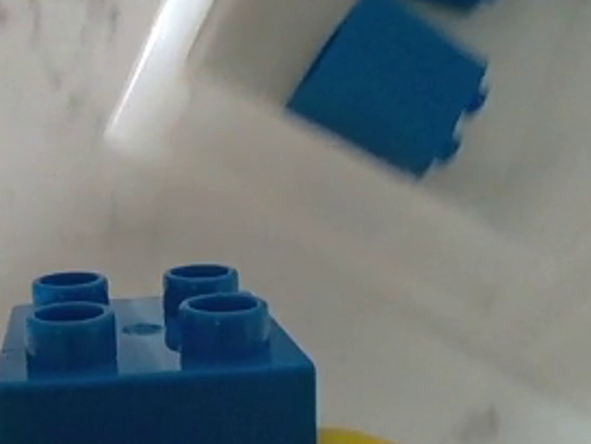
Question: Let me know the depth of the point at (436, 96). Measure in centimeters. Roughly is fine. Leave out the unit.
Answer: 23

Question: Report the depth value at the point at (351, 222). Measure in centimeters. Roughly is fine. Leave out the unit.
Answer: 22

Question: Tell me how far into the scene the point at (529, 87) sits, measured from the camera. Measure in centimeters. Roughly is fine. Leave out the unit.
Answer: 28

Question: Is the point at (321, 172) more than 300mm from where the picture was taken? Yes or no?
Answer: no

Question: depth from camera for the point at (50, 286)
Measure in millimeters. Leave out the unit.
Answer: 102

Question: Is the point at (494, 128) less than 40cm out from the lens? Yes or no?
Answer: yes

